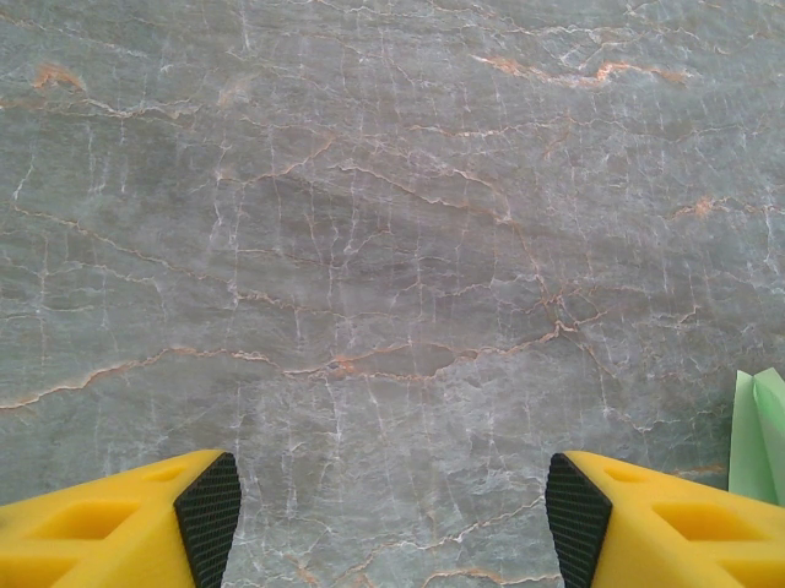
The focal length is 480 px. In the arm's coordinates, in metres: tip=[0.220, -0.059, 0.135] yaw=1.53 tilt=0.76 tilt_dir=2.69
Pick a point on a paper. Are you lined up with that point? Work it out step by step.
Paper: pixel (756, 472)
Going straight down, the gripper lands at: (292, 438)
Offset right in the picture ≈ 0.276 m
Offset up in the picture ≈ -0.028 m
Picture right, in the arm's axes = (cos(yaw), sin(yaw)) = (cos(1.53), sin(1.53)) = (0.041, 0.999)
Picture up, in the arm's axes = (-sin(yaw), cos(yaw)) = (-0.999, 0.041)
Move = offset right × picture right + offset up × picture up = 0.276 × (0.041, 0.999) + (-0.028) × (-0.999, 0.041) = (0.039, 0.275) m
Goal = tip + move = (0.220, -0.059) + (0.039, 0.275) = (0.259, 0.216) m
Length of the move = √(0.039² + 0.275²) = 0.278 m
Lined up (within 0.02 m)? 0.278 ≥ 0.02, so no
